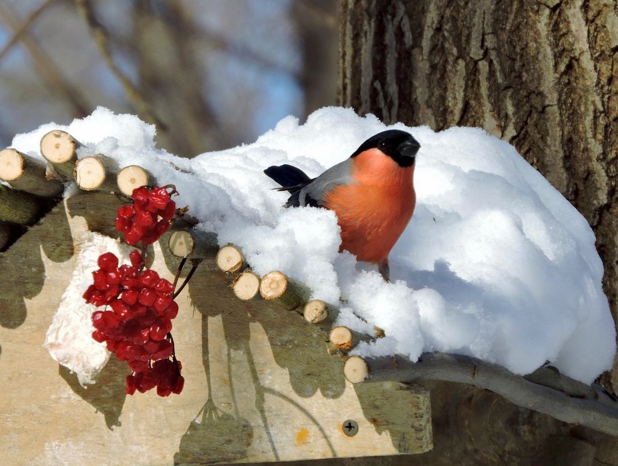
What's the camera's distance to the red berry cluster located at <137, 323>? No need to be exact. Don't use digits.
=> twenty-four inches
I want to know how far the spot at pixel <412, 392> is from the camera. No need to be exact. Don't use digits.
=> twenty-seven inches
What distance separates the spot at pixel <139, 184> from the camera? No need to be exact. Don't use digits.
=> twenty-four inches
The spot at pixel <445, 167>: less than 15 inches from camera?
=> no
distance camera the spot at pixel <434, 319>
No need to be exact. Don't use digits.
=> twenty-seven inches
